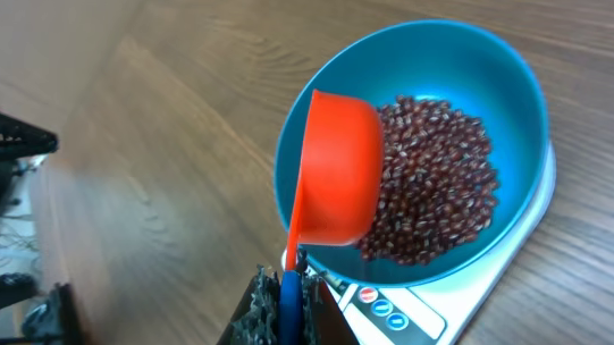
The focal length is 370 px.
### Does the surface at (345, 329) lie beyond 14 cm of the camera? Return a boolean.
False

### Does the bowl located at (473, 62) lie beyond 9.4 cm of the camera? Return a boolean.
True

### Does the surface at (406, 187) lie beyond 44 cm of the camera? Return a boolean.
False

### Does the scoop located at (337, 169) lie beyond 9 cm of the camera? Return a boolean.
True

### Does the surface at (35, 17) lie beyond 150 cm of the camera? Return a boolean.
False

